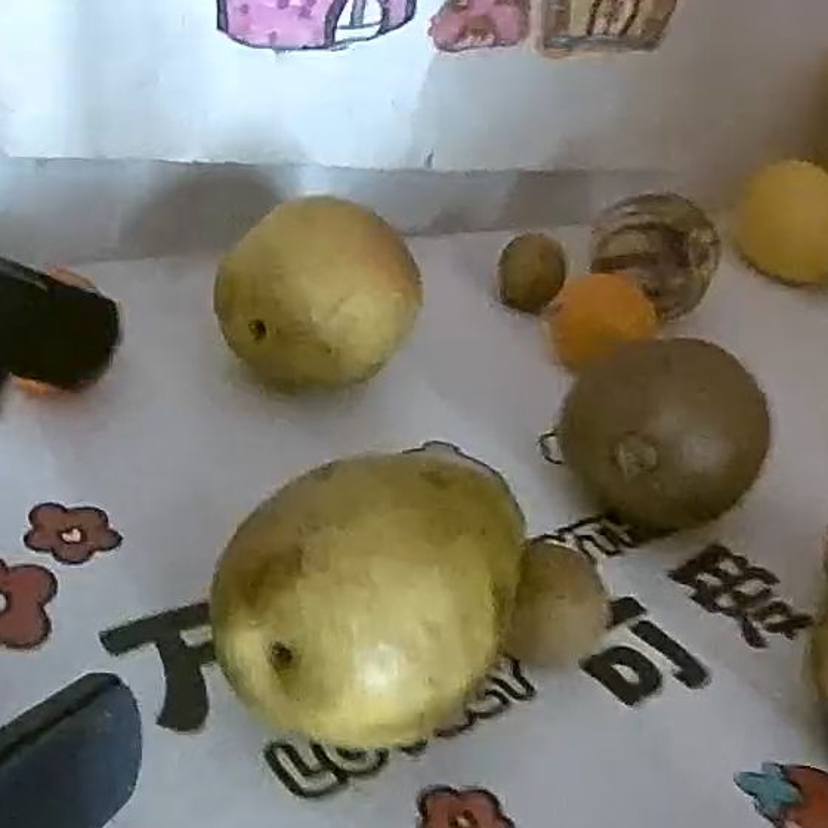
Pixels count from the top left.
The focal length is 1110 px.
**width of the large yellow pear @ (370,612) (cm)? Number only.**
5.5

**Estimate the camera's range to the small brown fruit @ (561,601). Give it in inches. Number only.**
9.3

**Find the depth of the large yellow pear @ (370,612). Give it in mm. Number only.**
182

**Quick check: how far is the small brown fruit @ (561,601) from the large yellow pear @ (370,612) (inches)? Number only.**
2.6

